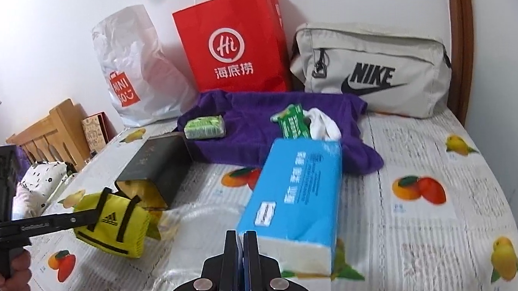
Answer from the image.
### To shift a digital zoom from framing the blue tissue pack to framing the grey Nike pouch, which horizontal direction must the view pan in the image, left or right? Format: JSON
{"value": "right"}

### If the grey Nike pouch and the blue tissue pack swapped places, would the grey Nike pouch look smaller to the camera afterward? Format: JSON
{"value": "no"}

### If they were exactly equal in size, which would fill more of the frame: the grey Nike pouch or the blue tissue pack? Format: JSON
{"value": "the blue tissue pack"}

### Which of the blue tissue pack or the grey Nike pouch could be slid right, as the camera sees it, without getting any closer to the other? Format: JSON
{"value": "the grey Nike pouch"}

